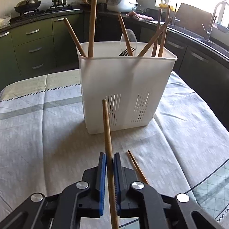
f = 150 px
Input: Tell me the distance from the viewpoint to the white slotted utensil holder at pixel [126, 85].
Output: 0.205 metres
Input: Roughly how much farther back than the spot at pixel [99, 85] is the table at pixel [39, 144]?
Output: 0.052 metres
Input: What's farther from the viewpoint: the long wooden chopstick at pixel [107, 128] or the spot at pixel [184, 48]?
Output: The spot at pixel [184, 48]
Input: Tell which is farther away: the spot at pixel [47, 43] or the spot at pixel [7, 93].
Output: The spot at pixel [47, 43]
